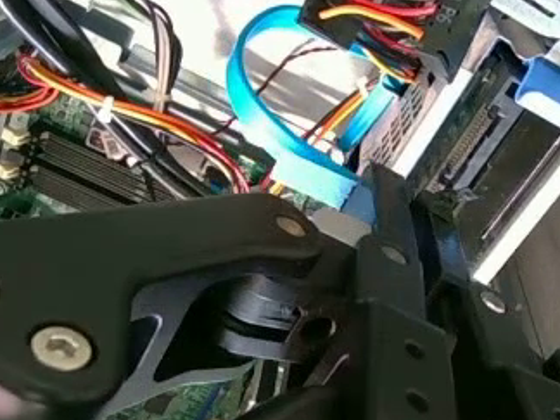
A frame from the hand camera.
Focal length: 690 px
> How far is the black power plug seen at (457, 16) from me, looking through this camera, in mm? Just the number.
138
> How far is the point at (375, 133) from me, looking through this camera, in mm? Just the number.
258
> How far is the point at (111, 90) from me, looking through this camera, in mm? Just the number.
258
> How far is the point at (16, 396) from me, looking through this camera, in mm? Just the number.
67
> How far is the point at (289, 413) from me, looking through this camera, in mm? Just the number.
81
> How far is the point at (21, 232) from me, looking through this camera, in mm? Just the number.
86
